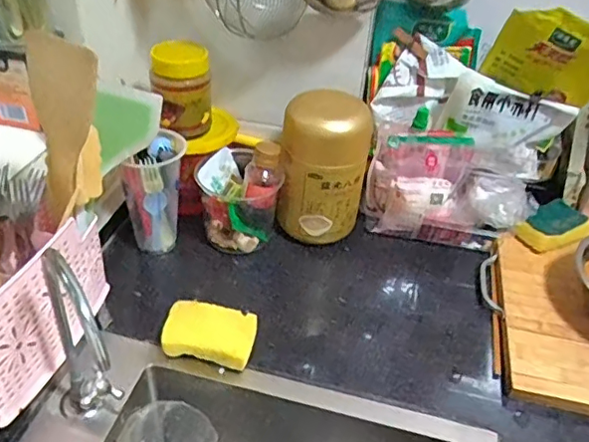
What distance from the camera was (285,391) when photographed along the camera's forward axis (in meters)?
0.587

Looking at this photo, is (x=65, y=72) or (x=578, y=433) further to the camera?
(x=578, y=433)

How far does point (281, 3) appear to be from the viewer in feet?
2.225

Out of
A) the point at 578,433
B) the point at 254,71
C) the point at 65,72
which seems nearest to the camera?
the point at 65,72

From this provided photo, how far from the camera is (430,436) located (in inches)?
22.26

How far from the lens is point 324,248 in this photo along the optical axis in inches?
29.80

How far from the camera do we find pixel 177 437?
1.955 ft

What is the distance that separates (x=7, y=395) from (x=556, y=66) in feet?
2.202

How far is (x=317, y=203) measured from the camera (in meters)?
0.710

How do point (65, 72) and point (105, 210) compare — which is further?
point (105, 210)

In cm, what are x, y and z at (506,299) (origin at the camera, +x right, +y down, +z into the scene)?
(25.8, 9.5, 69.3)

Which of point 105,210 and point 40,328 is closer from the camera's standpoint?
point 40,328

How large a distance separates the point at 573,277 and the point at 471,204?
0.497ft

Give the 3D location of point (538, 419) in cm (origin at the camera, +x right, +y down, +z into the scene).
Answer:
(25.2, 20.5, 58.7)

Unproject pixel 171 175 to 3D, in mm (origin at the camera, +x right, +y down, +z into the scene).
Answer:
(-146, -54, 676)

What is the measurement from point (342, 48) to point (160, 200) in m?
0.297

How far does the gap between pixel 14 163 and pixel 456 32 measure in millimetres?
558

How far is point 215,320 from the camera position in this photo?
0.614 metres

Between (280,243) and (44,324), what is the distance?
317 mm

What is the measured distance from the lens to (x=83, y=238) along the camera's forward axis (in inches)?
21.88

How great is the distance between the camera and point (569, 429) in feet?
1.893

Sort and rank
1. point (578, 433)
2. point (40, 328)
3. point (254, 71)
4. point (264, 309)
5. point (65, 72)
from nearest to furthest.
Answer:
point (65, 72) < point (40, 328) < point (578, 433) < point (264, 309) < point (254, 71)

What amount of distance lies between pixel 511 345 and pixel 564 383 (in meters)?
0.063
